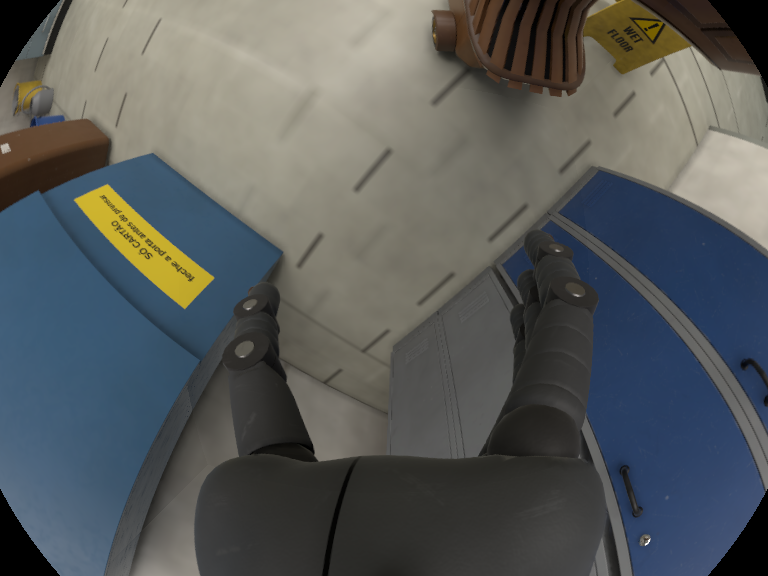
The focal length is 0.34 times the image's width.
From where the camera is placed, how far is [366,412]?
4.978ft

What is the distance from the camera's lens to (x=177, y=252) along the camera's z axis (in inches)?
24.46

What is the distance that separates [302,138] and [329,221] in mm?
323

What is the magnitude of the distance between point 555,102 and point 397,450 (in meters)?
1.333

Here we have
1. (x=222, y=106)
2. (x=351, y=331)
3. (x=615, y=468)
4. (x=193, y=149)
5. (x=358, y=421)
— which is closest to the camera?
(x=615, y=468)

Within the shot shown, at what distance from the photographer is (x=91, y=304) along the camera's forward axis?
317mm

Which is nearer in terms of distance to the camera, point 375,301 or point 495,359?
point 495,359

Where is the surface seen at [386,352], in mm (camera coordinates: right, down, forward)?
(13, 323, 1281)

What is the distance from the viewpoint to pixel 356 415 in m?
1.451

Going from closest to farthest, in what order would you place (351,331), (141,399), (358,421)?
(141,399) < (351,331) < (358,421)

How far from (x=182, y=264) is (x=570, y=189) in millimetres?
1367

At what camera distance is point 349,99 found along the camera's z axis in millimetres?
690

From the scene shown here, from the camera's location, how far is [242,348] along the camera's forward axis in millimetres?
89

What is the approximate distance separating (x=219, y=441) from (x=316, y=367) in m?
0.677

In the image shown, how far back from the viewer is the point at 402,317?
1.154 m

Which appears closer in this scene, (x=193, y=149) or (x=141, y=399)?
(x=141, y=399)

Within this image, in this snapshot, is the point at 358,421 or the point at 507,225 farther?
the point at 358,421

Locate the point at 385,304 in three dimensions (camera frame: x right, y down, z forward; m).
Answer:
(0.006, 0.071, 1.120)

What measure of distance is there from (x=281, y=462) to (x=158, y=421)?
55.0cm

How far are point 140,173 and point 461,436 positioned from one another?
4.753 ft

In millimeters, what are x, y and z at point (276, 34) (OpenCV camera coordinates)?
(-370, -871, 538)

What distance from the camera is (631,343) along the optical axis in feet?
1.189

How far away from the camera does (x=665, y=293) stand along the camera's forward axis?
327 millimetres
